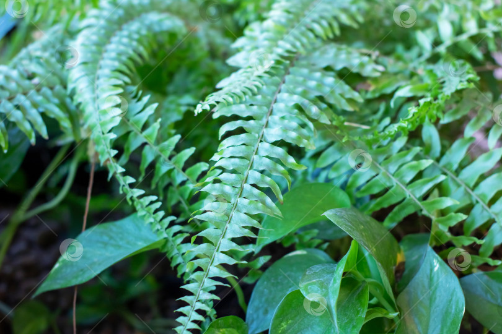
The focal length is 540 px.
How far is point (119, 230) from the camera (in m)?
0.490
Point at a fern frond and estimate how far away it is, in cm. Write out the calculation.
Location: (255, 166)
Opposite edges: (176, 329), (312, 62)
Apparent size = √((312 - 176)² + (329 - 62)²) = 300 px
Real size ≈ 24.0 cm
Depth = focal length · real size / apparent size = 540 · 24.0 / 300 = 43.2 cm
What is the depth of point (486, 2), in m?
0.612
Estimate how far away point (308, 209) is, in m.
0.450
